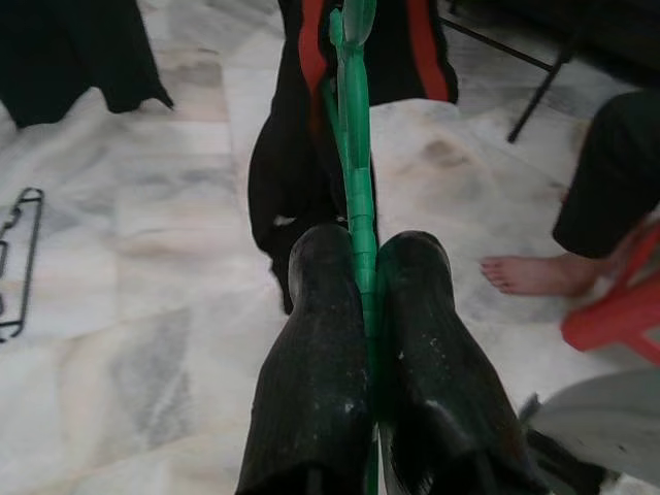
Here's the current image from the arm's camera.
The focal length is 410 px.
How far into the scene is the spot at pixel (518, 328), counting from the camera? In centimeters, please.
It's roughly 85.3 centimeters from the lens.
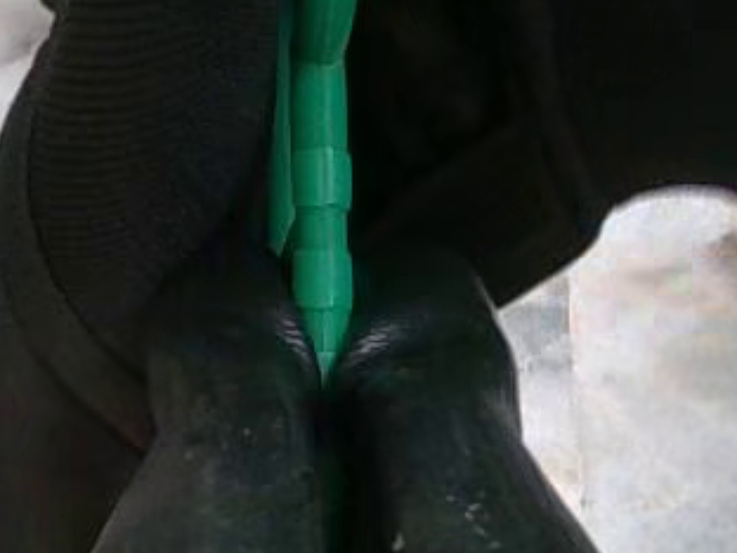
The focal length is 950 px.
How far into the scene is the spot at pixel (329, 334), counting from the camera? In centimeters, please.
It's roughly 8.5 centimeters from the lens.
